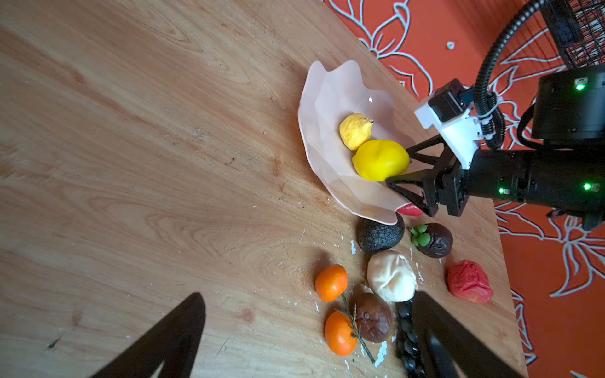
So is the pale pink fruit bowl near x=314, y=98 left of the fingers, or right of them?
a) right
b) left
a) right
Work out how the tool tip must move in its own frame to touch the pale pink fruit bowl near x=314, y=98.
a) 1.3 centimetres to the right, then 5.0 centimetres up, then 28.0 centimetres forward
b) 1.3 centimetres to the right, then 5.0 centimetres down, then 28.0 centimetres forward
a) 1.3 centimetres to the right, then 5.0 centimetres up, then 28.0 centimetres forward
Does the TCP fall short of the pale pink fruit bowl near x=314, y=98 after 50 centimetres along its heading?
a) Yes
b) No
b) No
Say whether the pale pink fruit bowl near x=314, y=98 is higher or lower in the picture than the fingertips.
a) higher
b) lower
a) higher
